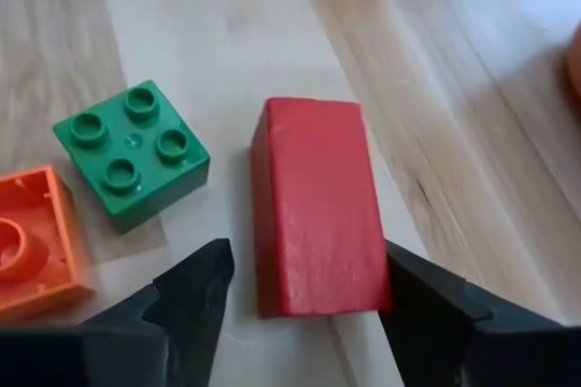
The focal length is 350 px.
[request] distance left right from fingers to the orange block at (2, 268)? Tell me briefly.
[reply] Approximately 6.8 centimeters to the left.
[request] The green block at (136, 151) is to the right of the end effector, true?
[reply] Nope
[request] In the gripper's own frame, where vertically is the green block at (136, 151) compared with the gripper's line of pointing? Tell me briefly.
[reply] The green block at (136, 151) is 3.4 centimeters up.
